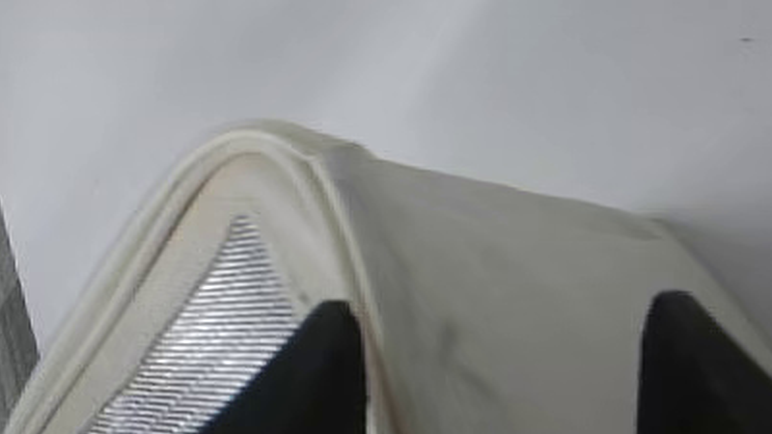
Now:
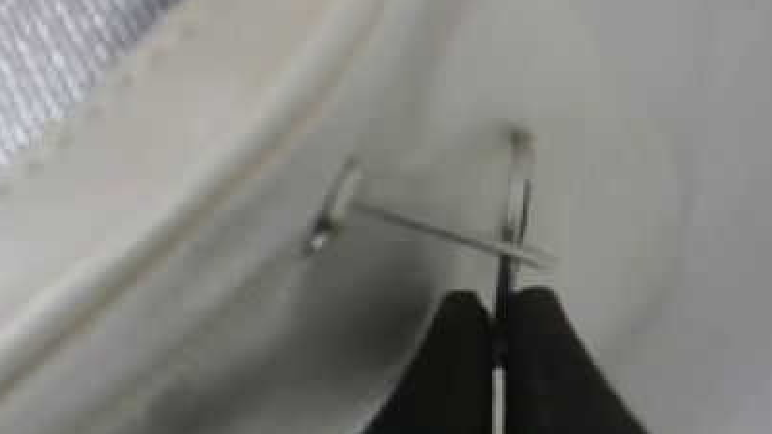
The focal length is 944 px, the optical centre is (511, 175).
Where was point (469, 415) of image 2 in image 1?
on the gripper
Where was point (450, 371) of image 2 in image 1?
on the gripper
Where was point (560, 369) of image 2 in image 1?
on the gripper
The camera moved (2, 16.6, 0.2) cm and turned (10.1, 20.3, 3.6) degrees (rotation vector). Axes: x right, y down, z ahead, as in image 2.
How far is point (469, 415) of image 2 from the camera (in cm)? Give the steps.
Match in image 1: it moves with the camera, so can't triangulate
Estimated depth ≈ 8.9 cm
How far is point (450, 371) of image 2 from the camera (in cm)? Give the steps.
Match in image 1: it moves with the camera, so can't triangulate
Estimated depth ≈ 9.6 cm
